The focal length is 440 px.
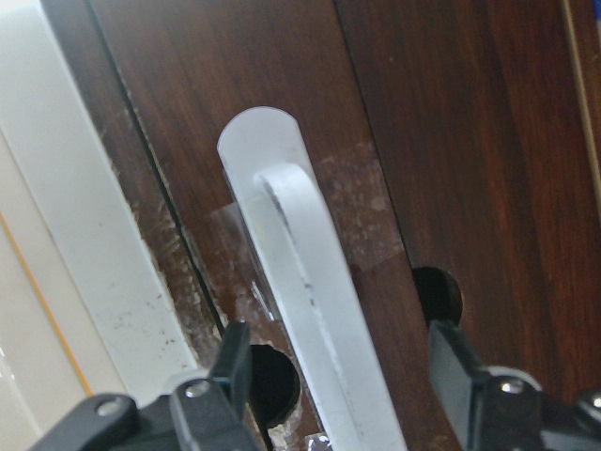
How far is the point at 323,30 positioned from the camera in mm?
157

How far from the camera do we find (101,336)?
16.0cm

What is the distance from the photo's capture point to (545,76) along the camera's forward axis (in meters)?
0.182

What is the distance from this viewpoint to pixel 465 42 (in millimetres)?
172

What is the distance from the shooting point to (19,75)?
0.140 m

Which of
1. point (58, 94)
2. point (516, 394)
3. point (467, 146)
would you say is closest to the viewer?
point (516, 394)

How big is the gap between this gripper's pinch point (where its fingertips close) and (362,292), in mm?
23

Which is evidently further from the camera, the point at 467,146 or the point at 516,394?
the point at 467,146

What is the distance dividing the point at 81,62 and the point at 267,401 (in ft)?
0.454

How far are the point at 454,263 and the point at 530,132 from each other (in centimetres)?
6.3

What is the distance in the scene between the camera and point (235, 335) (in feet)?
0.437

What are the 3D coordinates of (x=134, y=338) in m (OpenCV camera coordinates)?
(-0.064, 0.042, 0.162)

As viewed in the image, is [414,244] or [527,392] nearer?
[527,392]

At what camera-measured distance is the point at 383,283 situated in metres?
0.178

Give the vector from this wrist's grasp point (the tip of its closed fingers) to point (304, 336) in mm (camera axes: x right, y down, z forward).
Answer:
(-13, 3, 4)

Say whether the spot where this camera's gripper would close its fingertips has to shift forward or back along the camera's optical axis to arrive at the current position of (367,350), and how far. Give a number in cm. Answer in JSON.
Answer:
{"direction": "back", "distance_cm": 1.8}

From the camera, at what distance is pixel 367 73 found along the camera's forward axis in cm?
16.4

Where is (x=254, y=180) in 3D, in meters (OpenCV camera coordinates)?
(-0.018, -0.015, 0.151)

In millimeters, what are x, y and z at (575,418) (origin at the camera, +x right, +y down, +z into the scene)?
(59, 43, 97)

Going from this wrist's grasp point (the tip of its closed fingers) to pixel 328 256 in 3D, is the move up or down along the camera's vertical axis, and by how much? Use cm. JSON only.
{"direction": "up", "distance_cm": 2.9}

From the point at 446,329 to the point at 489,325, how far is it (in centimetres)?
7.1

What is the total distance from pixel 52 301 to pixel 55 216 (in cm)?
3.0

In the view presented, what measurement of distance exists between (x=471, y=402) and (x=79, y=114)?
14.5cm

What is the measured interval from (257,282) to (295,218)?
0.144ft

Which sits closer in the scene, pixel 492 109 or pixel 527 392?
pixel 527 392

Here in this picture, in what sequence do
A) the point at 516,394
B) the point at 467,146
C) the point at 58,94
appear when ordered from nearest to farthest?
the point at 516,394 < the point at 58,94 < the point at 467,146

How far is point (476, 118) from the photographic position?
0.584ft
